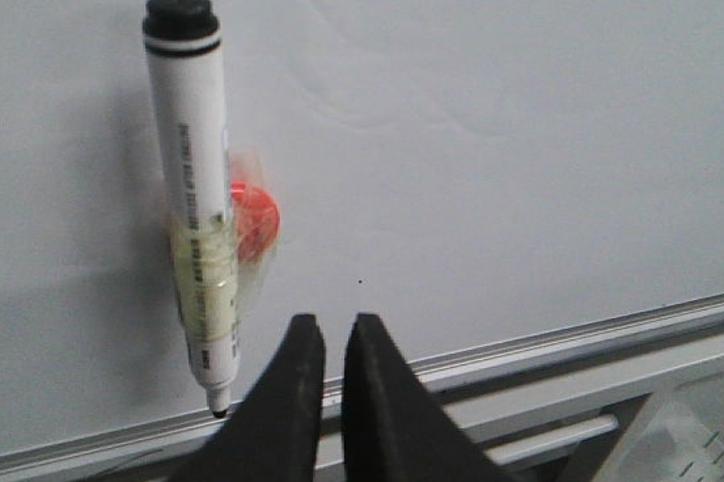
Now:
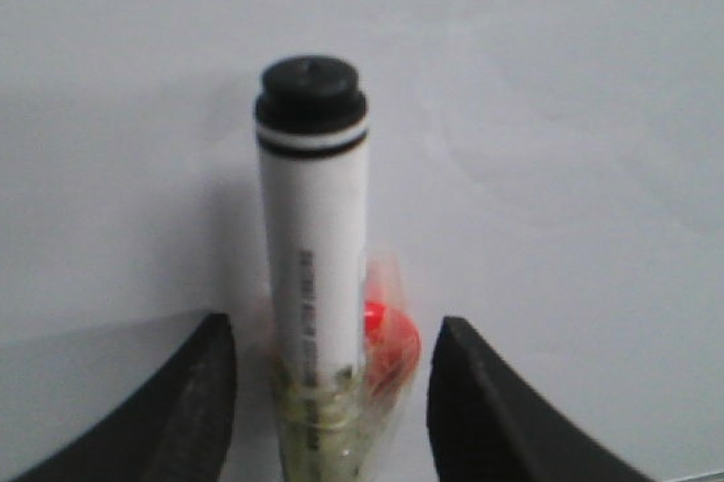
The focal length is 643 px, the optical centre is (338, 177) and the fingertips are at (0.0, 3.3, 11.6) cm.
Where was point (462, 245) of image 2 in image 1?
[303, 139]
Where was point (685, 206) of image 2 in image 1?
[463, 112]
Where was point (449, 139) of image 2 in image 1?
[288, 59]
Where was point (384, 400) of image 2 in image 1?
[253, 256]
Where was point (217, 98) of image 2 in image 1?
[114, 25]
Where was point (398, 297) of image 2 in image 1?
[259, 179]
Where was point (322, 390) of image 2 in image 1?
[202, 231]
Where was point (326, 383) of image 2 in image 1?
[205, 225]
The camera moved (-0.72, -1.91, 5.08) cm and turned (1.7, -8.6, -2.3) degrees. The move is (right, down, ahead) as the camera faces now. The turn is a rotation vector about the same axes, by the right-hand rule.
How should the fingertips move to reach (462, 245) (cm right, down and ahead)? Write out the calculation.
Match in image 1: (303, 139)
Lens distortion: small
With the camera's turn undone = (303, 139) rotated by (-1.7, 8.6, 2.3) degrees = (401, 159)
Disparity in y = 159 - 245 = -86 px
Pixels from centre = 159 - 177 = -18 px
Depth = (focal length * move down - pixels from centre * move ahead) / disparity = (643 * (-1.91) - (-18) * 5.08) / (-86) = (-1228.13 - (-91.44)) / (-86) = -1136.69 / (-86) = 13.2 cm
Right of the camera = (x - centre x) * depth / focal length = (462 - 338) * 13.2 / 643 = 2.5 cm
Down from the camera = (y - centre y) * depth / focal length = (245 - 177) * 13.2 / 643 = 1.4 cm
From the fingertips = (right, down, depth) - fingertips = (2.5, 1.4, 13.2) - (0.0, 3.3, 11.6) = (2.5, -1.9, 1.6) cm
Between the fingers? no
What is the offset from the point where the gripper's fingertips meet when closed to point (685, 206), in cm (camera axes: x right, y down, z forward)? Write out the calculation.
Match in image 1: (463, 112)
Lens distortion: small
With the camera's turn undone = (463, 112) rotated by (-1.7, 8.6, 2.3) degrees = (569, 136)
Disparity in x = 569 - 685 = -116 px
Pixels from centre = 569 - 338 = 231 px
Depth = (focal length * move right - pixels from centre * move ahead) / disparity = (643 * (-0.72) - 231 * 5.08) / (-116) = (-462.96 - 1173.48) / (-116) = -1636.44 / (-116) = 14.1 cm
Right of the camera = (x - centre x) * depth / focal length = (685 - 338) * 14.1 / 643 = 7.6 cm
Down from the camera = (y - centre y) * depth / focal length = (206 - 177) * 14.1 / 643 = 0.6 cm
From the fingertips = (right, down, depth) - fingertips = (7.6, 0.6, 14.1) - (0.0, 3.3, 11.6) = (7.6, -2.7, 2.5) cm
Between the fingers? no
